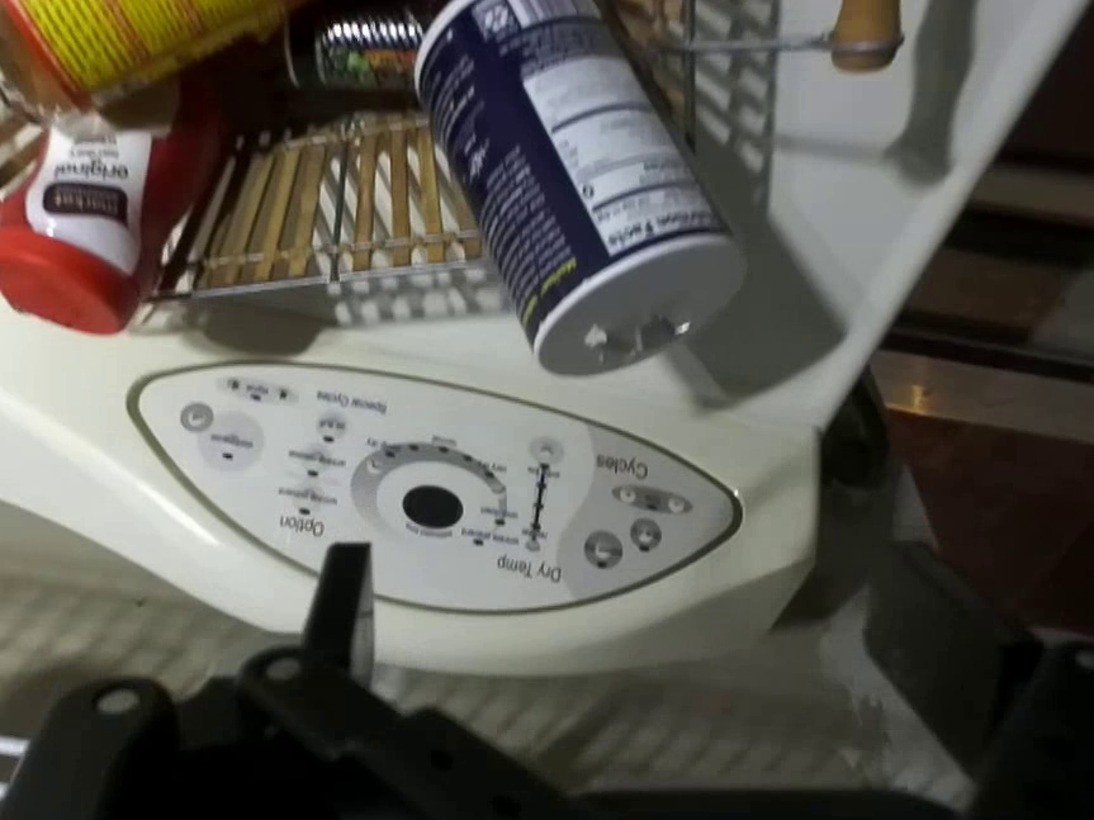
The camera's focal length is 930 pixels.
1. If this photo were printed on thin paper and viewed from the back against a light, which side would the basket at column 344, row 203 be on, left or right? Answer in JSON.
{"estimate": "right"}
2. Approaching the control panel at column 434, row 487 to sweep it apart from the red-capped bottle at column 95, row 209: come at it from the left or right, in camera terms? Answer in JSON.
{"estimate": "left"}
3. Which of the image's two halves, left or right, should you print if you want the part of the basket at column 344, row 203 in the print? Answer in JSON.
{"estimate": "left"}
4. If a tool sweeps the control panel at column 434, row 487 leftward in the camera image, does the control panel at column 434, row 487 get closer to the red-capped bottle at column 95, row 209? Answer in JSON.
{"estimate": "yes"}
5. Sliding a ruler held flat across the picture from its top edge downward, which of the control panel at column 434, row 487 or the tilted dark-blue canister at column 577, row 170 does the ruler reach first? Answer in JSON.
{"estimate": "the tilted dark-blue canister"}
